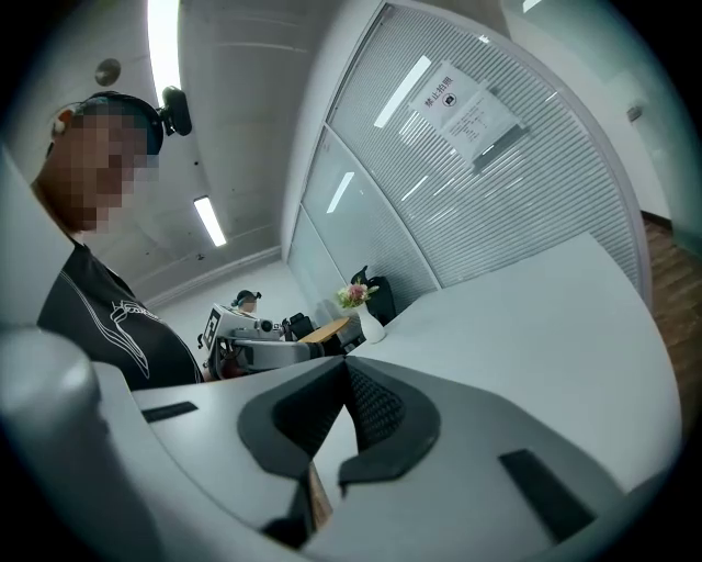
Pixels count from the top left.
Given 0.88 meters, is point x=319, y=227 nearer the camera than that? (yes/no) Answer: No.
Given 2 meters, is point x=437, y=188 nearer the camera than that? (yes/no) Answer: Yes.
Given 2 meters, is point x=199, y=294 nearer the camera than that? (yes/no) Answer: No.
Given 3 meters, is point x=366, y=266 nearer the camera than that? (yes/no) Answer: Yes.
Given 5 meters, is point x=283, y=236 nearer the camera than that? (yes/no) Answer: Yes.
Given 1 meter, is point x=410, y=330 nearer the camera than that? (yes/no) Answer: Yes.
